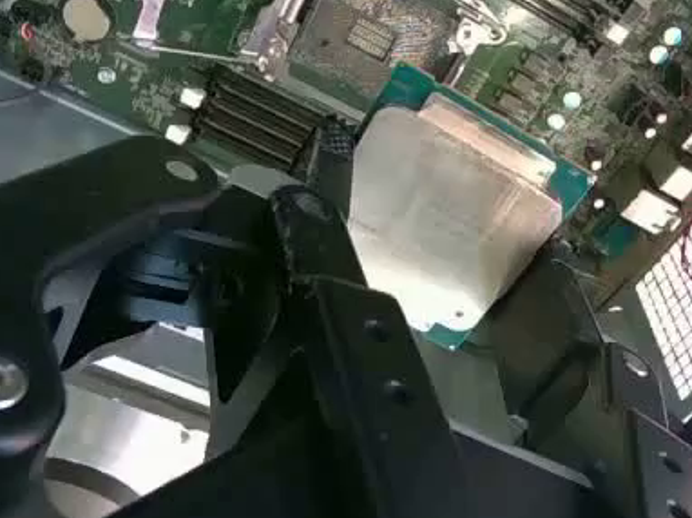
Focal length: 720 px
Who's closer to the camera, point (76, 254) or point (243, 113)? It's point (76, 254).
What is the direct line distance between point (76, 254) and point (622, 259)? About 32.0 cm apart.
I'd like to know which is nearer the camera: point (622, 259) or point (419, 4). Point (419, 4).
Looking at this photo, what's the depth of point (153, 76)? 33.5 cm or so.
Estimate the camera's range to point (674, 33). Point (674, 33) sits about 29.5 cm away.
How far would I have to move to get from point (419, 4) to point (243, 113) in a straight line? Best guess: 9.5 cm.
In this picture, how far from the camera is point (328, 203)? Depth: 11.8 cm.
Distance between point (153, 76) and point (674, 33) please Roughly 23.2 cm in a straight line.
